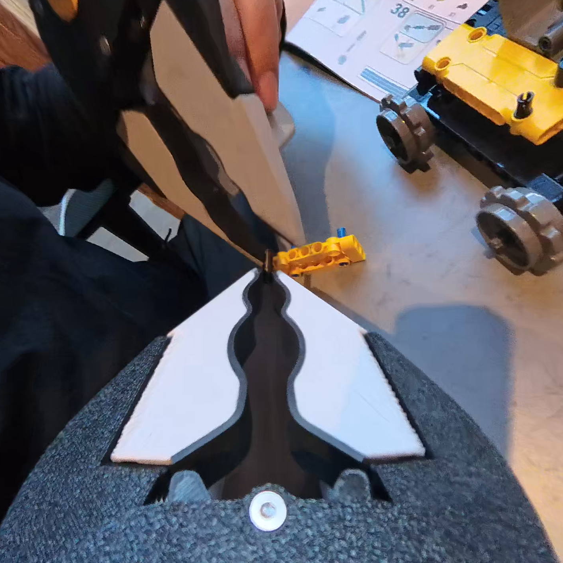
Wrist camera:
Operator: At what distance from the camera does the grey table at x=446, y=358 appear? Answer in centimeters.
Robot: Roughly 15.1 cm from the viewpoint.
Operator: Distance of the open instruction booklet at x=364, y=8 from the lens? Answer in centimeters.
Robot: The depth is 24.7 cm.
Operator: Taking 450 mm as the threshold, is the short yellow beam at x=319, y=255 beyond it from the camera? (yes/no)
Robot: No
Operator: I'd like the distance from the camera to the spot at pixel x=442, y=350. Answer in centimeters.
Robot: About 15.3 cm from the camera.
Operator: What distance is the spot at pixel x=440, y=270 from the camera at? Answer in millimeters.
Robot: 167 mm.
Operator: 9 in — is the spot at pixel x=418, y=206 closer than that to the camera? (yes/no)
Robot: Yes
